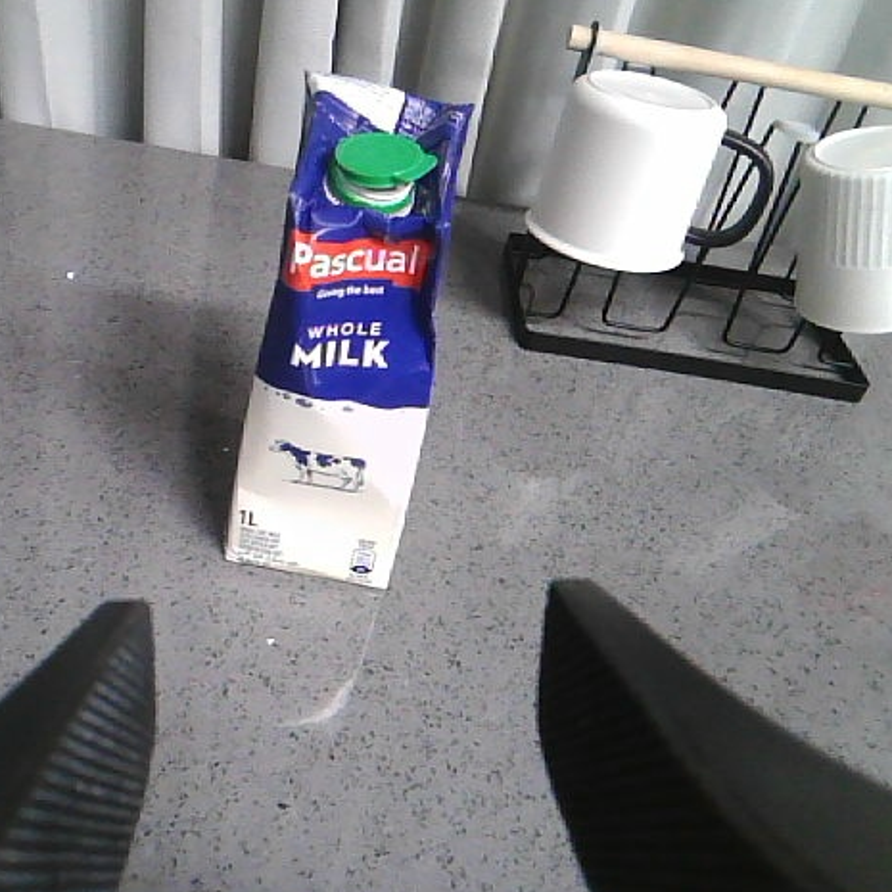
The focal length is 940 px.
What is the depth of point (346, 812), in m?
0.342
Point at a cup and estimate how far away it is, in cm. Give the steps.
Pixel: (639, 137)
Opposite edges: (552, 145), (760, 216)
Size in pixels = sqrt((760 - 552)^2 + (216 - 145)^2) = 220 px
True size ≈ 12.4 cm
Depth = focal length * true size / size in pixels = 940 * 12.4 / 220 = 53.0 cm
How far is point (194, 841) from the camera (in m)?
0.324
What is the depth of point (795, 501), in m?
0.529
